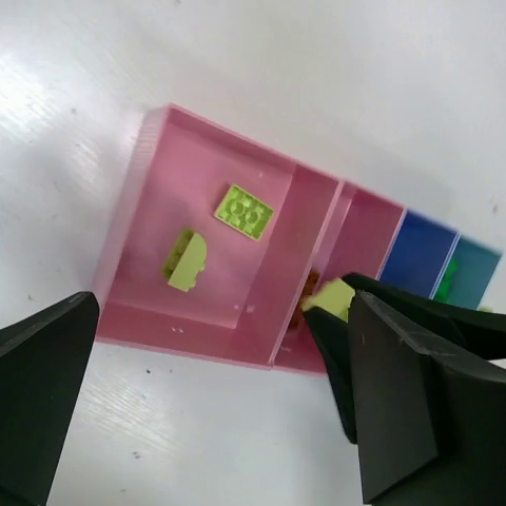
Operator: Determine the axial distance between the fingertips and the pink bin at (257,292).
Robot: Around 13.9 centimeters to go.
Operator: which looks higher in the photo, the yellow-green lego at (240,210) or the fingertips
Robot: In the photo, the yellow-green lego at (240,210) appears higher than the fingertips.
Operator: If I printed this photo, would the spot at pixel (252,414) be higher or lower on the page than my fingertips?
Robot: The spot at pixel (252,414) is lower in the photo.
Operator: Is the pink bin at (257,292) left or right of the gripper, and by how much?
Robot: 3.7 centimeters right.
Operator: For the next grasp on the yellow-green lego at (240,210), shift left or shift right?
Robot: Pretty sure it's right.
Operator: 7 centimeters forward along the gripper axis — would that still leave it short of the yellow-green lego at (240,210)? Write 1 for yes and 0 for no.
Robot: 1
